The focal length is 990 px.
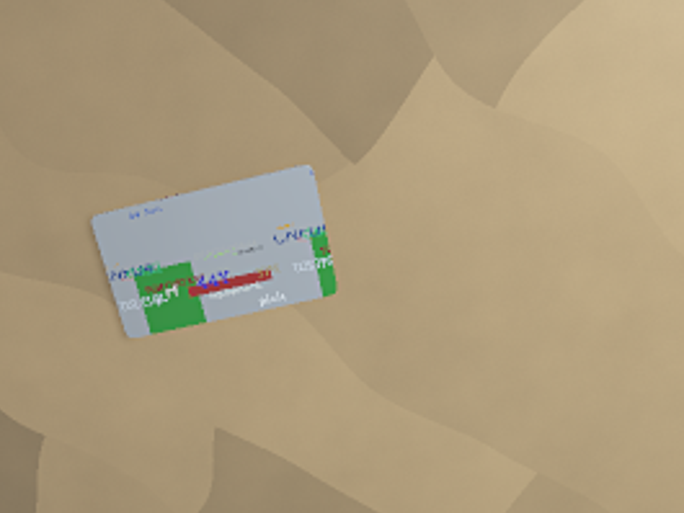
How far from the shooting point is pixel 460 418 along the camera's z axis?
420mm

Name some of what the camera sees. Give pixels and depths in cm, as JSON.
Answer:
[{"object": "card", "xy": [218, 251], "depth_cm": 37.9}]

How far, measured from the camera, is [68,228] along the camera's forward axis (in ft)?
1.21

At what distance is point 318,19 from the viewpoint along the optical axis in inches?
13.91

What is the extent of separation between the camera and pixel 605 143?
38.3cm

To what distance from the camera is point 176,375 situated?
1.304ft
